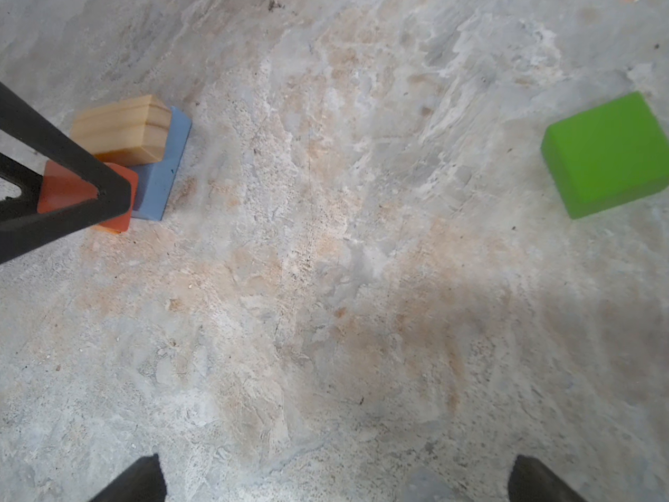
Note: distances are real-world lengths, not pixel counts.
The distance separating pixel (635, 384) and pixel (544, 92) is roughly 10.9cm.
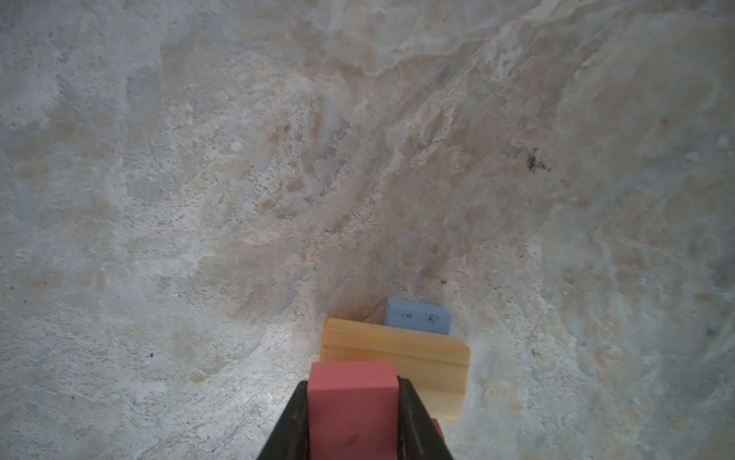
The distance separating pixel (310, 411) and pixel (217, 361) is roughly 8.0cm.
